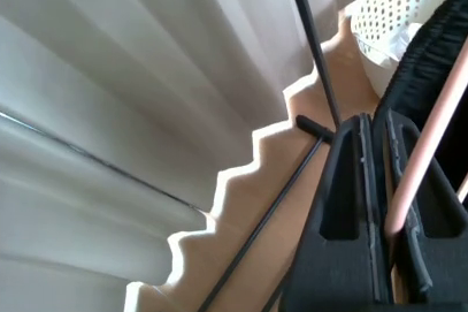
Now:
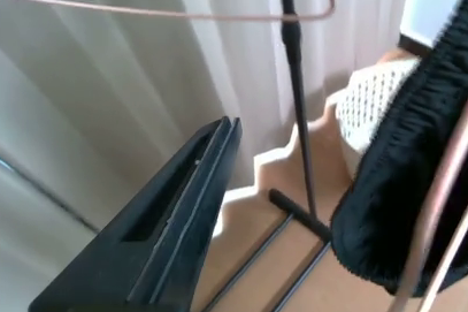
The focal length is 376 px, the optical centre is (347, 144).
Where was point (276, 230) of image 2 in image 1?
[308, 155]
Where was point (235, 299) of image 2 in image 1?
[279, 223]
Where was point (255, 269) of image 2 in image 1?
[294, 194]
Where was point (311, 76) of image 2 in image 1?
out of view
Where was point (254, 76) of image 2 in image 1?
out of view
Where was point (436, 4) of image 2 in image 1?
out of view
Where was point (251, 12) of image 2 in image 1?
out of view
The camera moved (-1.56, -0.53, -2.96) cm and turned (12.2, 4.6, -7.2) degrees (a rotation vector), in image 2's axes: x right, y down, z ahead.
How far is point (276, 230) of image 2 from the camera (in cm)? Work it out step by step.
In image 1: (308, 155)
Lens distortion: small
With the camera's turn undone = (308, 155) rotated by (-12.2, -4.6, 7.2) degrees = (269, 230)
Shift in x = 269 - 276 = -7 px, too small to triangulate
Estimated depth ≈ 121.8 cm
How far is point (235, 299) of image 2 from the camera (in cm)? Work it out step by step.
In image 1: (279, 223)
Lens distortion: small
With the camera's turn undone = (279, 223) rotated by (-12.2, -4.6, 7.2) degrees = (226, 302)
Shift in x = 226 - 235 = -9 px, too small to triangulate
Estimated depth ≈ 109.7 cm
